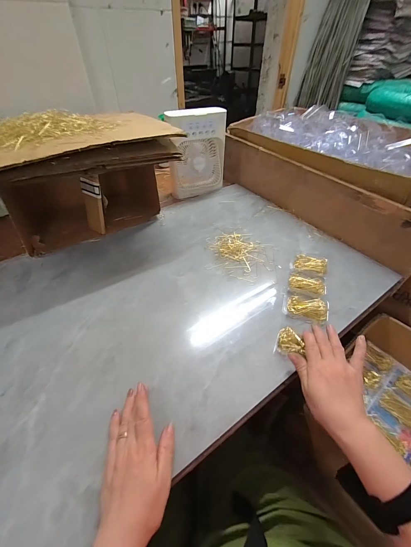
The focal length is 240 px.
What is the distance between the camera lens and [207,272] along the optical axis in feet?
1.887

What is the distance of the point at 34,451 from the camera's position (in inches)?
12.95

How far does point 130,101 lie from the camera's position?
0.933 metres

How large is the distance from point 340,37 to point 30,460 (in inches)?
76.02

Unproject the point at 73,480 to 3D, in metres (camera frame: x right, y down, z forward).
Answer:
(-0.167, 0.261, 0.305)

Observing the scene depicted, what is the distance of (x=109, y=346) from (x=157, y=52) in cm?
107.1

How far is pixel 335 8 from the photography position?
1195mm

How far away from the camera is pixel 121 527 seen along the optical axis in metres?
0.251

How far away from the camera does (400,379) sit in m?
0.558

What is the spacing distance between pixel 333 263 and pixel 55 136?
0.678m

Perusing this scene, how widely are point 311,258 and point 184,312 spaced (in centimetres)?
32.6

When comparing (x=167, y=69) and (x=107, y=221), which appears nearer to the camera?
(x=107, y=221)

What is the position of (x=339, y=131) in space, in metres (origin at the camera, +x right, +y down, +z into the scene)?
(0.387, -0.409, 0.699)

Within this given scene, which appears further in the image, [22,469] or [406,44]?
[406,44]

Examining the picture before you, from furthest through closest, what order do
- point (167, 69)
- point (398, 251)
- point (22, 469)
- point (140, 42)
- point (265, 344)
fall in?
point (167, 69) > point (140, 42) > point (398, 251) > point (265, 344) > point (22, 469)

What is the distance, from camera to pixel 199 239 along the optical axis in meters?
0.667

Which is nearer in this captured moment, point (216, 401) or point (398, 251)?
point (216, 401)

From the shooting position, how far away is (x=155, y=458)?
0.940 ft

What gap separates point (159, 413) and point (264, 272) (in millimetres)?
369

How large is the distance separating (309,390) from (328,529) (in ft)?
0.874

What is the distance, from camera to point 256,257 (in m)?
0.611

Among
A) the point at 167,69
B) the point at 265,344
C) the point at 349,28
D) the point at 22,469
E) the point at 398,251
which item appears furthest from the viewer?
the point at 349,28

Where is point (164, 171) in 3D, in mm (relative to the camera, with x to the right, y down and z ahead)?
(-177, -439, 1038)
